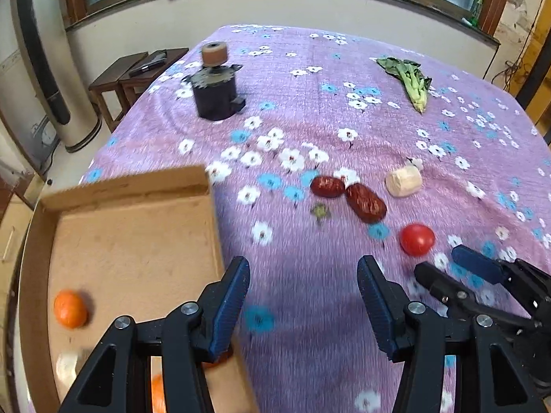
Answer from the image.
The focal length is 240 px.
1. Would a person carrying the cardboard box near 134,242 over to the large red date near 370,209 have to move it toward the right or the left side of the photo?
right
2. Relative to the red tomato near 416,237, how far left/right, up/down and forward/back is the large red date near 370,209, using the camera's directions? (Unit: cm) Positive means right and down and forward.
(-3.8, -2.4, +1.7)
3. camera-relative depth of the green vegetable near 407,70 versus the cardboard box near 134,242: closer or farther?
farther
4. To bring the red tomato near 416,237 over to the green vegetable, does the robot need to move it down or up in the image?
up
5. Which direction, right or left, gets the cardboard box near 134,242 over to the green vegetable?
right
